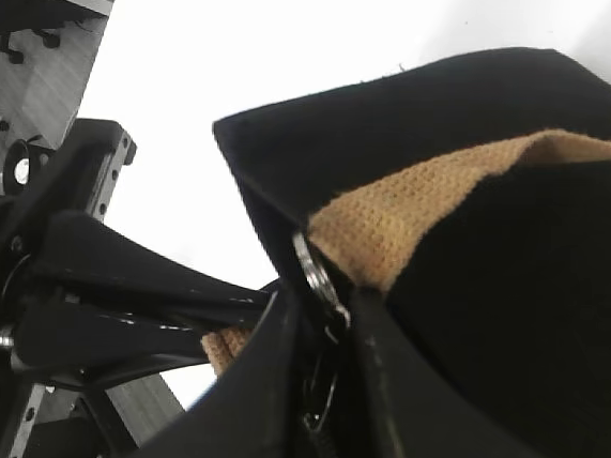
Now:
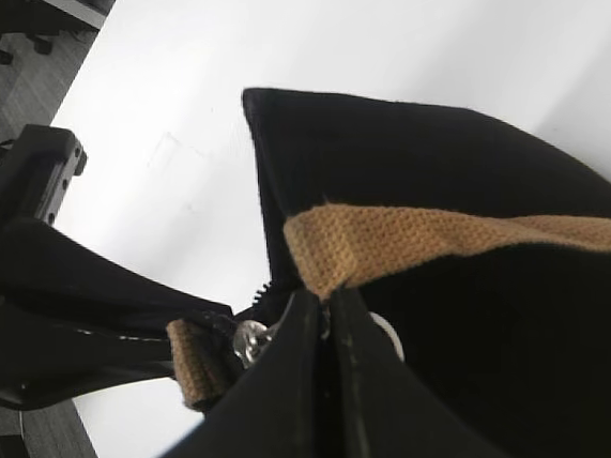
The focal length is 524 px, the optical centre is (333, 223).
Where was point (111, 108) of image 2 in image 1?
[134, 82]
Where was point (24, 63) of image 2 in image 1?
[35, 60]
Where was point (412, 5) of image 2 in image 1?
out of view
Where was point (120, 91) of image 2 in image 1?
[140, 65]
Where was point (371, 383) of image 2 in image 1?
on the gripper
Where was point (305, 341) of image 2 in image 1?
on the gripper
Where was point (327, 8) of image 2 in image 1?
out of view
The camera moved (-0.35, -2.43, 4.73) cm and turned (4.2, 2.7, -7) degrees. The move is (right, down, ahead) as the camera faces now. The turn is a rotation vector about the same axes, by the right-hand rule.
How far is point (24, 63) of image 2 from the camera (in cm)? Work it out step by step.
Same point in image 1: (35, 60)
Lens distortion: small
Without the rotation = (35, 60) rotated by (-4.2, -2.7, 7) degrees = (29, 61)
Shift in x = 29 − 24 = 5 px, too small to triangulate
Depth ≈ 249.1 cm
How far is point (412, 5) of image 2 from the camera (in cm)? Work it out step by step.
Same point in image 1: out of view, so can't triangulate
Depth ≈ 33.7 cm
